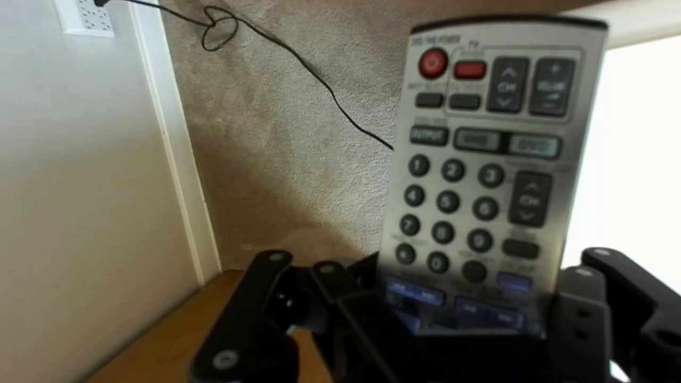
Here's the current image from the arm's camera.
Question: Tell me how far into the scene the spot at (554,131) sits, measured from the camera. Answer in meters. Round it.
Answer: 0.10m.

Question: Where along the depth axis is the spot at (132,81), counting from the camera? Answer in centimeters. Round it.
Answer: About 102cm from the camera.

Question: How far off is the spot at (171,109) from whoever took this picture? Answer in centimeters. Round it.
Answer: About 111cm from the camera.

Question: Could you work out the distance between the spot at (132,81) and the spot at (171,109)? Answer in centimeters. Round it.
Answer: Approximately 12cm.

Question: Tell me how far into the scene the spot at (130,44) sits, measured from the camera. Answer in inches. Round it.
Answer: 40in, roughly.

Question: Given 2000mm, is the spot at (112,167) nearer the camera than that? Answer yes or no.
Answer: yes

